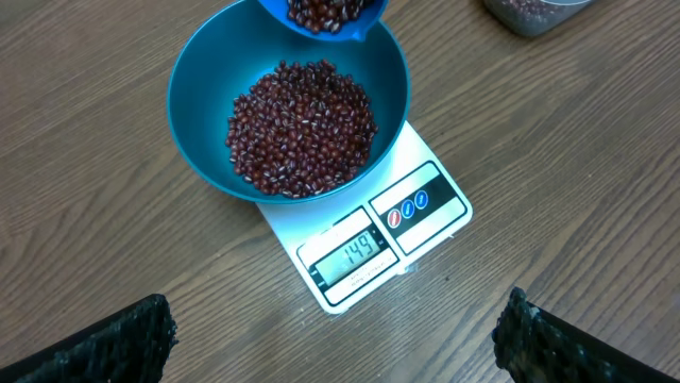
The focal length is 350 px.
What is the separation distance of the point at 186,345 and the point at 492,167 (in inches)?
12.31

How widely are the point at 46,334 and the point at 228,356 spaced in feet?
0.528

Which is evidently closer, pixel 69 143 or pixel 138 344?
pixel 138 344

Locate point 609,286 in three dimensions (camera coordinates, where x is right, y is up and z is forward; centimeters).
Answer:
(22.7, -8.0, 28.9)

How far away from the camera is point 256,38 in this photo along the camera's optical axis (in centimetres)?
28.6

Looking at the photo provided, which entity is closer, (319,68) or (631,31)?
(319,68)

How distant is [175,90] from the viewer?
0.799ft

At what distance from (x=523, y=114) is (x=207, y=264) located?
33.1cm

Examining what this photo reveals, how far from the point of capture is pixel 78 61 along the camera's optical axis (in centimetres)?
37.5

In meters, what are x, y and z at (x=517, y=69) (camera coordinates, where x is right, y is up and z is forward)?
(0.181, 0.126, 0.352)

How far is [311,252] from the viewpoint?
0.942 ft

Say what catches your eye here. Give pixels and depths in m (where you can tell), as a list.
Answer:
- scale (438, 183): 0.300 m
- display (354, 252): 0.288 m
- beans (302, 133): 0.270 m
- clear tub (530, 14)

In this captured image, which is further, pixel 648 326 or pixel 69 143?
pixel 69 143

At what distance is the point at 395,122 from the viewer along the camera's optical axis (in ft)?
0.804

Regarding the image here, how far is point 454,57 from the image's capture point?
1.177 ft

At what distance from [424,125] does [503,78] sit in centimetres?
9.9

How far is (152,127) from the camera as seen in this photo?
34.8 centimetres

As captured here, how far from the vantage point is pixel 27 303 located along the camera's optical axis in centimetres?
30.1
